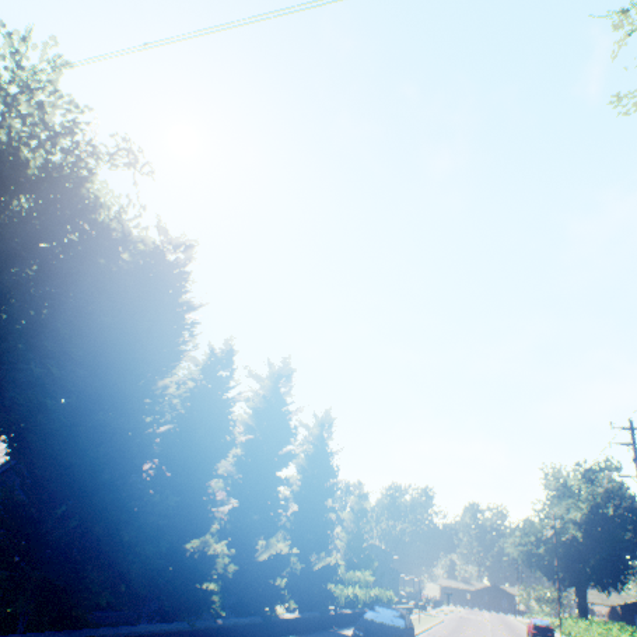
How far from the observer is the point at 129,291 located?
11.7 m

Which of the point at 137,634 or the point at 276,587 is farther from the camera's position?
the point at 276,587

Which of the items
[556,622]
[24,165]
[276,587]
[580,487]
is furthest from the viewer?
[580,487]

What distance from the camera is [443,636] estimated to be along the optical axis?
26.2 meters

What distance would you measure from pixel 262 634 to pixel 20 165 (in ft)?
51.5

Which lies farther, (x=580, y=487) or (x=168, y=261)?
(x=580, y=487)

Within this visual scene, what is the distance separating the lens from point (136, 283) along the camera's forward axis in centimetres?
1262

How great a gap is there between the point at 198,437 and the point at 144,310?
412cm

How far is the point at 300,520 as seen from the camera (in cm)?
2192

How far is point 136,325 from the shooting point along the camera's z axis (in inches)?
442

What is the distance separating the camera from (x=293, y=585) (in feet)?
66.0

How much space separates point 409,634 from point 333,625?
6.91m

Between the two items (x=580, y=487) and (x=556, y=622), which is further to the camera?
(x=580, y=487)

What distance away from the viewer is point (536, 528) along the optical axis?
62063 millimetres

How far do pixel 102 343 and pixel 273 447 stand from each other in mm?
8821

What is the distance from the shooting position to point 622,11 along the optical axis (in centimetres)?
1391

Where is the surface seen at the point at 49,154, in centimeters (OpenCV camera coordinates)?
(-715, -427, 1283)

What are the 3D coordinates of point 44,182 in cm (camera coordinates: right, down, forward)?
(-727, -351, 1271)

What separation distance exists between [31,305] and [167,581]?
9139 mm

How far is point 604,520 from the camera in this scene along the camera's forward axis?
201 feet

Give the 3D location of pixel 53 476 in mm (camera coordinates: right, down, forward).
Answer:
(-5457, 3338, 9303)

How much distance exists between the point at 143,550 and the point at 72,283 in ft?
26.4

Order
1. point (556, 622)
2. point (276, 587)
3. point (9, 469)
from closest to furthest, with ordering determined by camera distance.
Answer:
1. point (276, 587)
2. point (9, 469)
3. point (556, 622)
